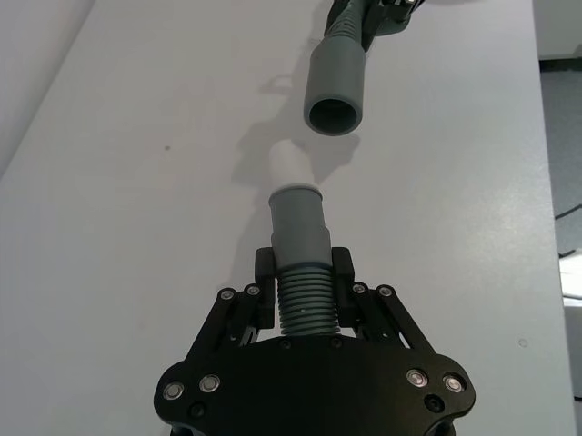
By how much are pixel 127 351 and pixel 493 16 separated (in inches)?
15.93

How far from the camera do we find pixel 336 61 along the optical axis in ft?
0.548

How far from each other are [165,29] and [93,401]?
1.135 feet

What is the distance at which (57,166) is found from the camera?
12.72 inches

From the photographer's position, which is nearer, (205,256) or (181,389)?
(181,389)

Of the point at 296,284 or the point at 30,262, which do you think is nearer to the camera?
the point at 296,284

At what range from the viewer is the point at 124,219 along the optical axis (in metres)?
0.293

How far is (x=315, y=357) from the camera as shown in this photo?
102mm

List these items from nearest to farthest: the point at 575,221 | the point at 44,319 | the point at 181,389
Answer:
the point at 181,389
the point at 44,319
the point at 575,221

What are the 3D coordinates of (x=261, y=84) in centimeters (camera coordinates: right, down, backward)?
(-2.6, -12.1, -31.8)

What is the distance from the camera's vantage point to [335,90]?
157mm

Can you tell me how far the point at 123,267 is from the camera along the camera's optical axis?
0.273 meters

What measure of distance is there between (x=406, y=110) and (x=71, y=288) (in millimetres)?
296

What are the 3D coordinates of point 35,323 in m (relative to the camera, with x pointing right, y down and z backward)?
(-0.186, 0.077, -0.259)

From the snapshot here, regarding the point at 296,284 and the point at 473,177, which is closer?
the point at 296,284

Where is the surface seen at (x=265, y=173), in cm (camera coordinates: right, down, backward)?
(-1.9, -3.6, -28.5)

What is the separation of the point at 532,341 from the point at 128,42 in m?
0.435

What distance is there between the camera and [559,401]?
194 mm

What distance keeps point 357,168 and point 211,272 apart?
135 millimetres

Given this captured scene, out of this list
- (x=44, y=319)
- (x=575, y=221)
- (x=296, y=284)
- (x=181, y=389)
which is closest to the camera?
(x=181, y=389)

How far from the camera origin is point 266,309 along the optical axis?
144 millimetres

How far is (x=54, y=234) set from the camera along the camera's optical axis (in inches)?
11.61

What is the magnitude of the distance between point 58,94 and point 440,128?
14.30 inches
